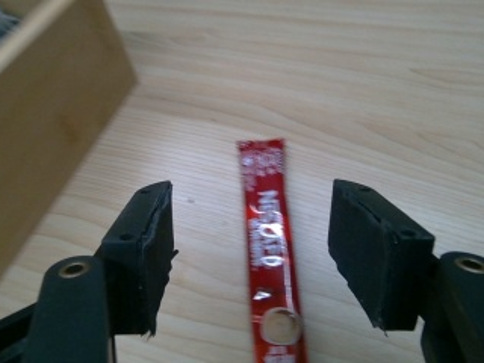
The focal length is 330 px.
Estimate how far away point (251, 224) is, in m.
0.158
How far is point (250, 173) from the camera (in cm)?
17.7
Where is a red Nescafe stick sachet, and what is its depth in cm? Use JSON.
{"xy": [277, 322], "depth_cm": 13.0}
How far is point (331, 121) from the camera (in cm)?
19.9
